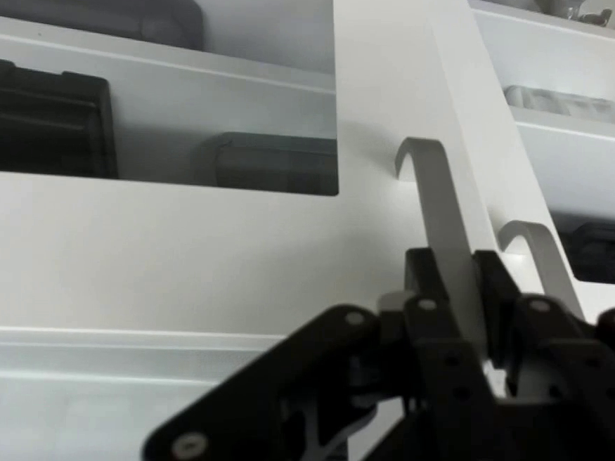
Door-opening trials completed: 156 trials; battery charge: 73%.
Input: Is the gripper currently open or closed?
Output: The gripper appears to be closed around a handle.
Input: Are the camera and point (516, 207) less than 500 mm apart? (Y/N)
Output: Y.
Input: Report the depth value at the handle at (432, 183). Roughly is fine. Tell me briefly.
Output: Looks like 188 mm.
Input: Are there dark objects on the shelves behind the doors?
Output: Yes, dark objects are visible on the shelves.
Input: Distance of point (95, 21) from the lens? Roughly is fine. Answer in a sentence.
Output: It's about 508 mm away.
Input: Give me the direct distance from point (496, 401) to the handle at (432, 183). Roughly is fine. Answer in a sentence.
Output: My estimate is 113 mm.
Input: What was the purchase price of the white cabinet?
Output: The price of the cabinet cannot be determined from the photo.
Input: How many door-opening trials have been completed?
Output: 156 trials
